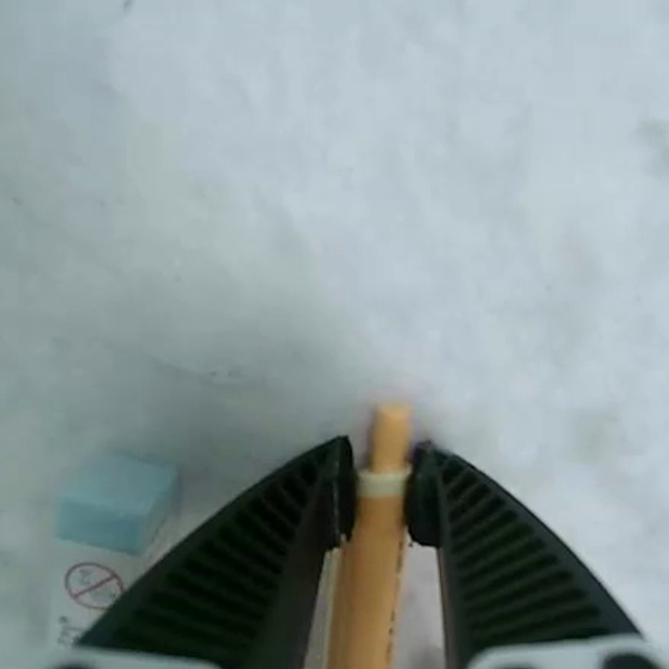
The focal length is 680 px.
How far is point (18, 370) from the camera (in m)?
0.136
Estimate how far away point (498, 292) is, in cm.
12.5
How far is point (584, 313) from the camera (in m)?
0.125
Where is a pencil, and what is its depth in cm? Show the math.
Position in the image: (381, 515)
Endpoints: (341, 563), (401, 569)
Size in the image = sqrt((401 - 341)**2 + (569 - 563)**2) = 60 px
Physical size ~ 1.2 cm
Distance = focal length * physical size / size in the image = 680 * 1.2 / 60 = 13.6 cm
